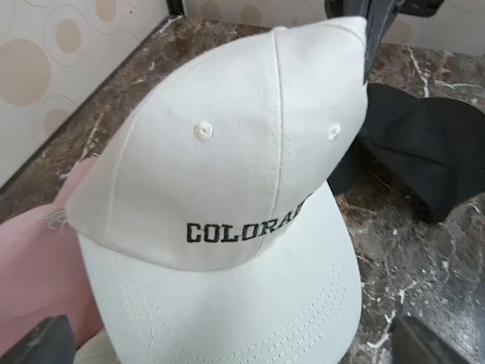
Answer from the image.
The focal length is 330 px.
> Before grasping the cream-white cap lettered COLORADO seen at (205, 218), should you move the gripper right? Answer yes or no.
no
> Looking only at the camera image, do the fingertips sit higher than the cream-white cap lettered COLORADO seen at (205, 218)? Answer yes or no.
no
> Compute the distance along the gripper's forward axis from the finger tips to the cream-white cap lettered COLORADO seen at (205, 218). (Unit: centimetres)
6.2 cm
